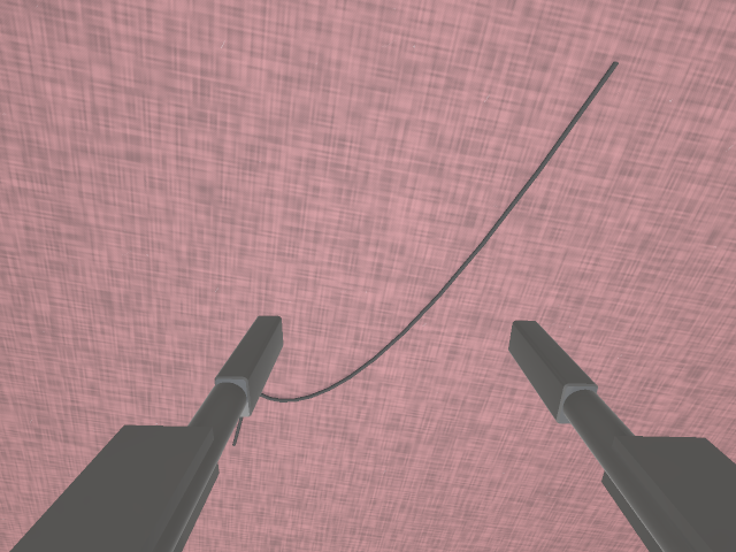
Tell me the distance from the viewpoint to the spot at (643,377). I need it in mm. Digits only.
419
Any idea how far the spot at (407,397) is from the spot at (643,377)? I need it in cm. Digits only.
27.3
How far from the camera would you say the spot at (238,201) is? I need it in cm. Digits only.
34.8
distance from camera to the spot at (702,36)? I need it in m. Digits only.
0.294
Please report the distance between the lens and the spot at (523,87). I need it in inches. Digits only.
12.2
